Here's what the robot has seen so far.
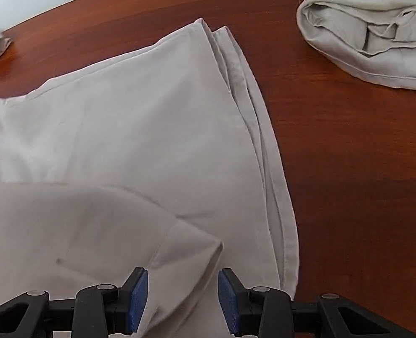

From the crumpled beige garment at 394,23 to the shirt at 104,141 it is 26.9 centimetres.
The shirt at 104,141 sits 25.0 centimetres from the camera.
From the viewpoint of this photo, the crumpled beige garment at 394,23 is 21.3 centimetres away.
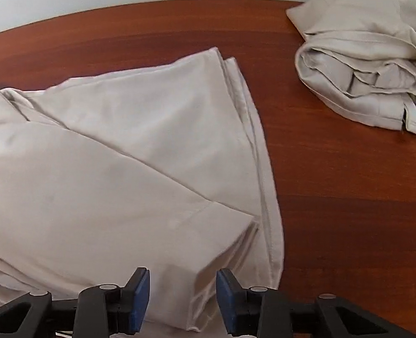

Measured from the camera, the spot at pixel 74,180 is 26.2 centimetres away.
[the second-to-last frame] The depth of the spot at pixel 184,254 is 19.0 centimetres.
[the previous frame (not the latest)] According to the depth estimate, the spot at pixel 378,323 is 6.9 centimetres from the camera.
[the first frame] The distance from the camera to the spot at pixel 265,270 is 18.1 centimetres.
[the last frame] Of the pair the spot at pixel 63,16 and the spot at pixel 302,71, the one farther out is the spot at pixel 63,16.
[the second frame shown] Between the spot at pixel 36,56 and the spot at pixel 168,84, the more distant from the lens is the spot at pixel 36,56.
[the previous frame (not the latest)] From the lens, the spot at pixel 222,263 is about 18.8 centimetres away.
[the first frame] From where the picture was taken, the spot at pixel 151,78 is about 26.5 centimetres away.
